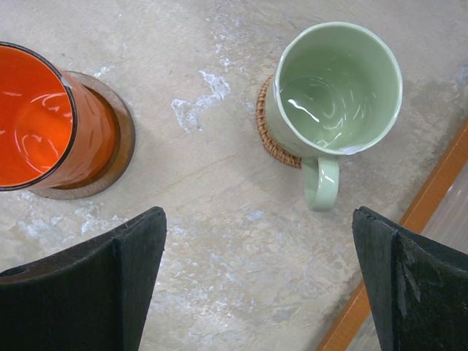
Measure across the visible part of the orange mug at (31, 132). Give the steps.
Real size ≈ 8.1 cm
Endpoints: (31, 51), (31, 188)
Size in the image = 188 − 51 = 137 px
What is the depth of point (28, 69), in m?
0.203
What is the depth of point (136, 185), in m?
0.283
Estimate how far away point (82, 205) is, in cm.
27.8
